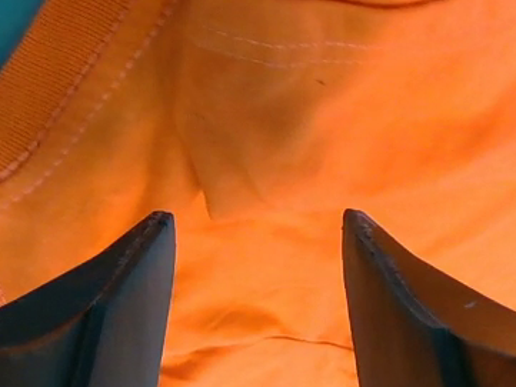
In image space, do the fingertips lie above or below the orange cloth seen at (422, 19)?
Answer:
below
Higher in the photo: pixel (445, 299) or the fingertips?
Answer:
the fingertips
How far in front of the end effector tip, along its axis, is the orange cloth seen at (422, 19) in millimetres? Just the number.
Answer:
38
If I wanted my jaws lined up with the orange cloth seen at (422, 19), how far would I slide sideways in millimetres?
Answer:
right: 42
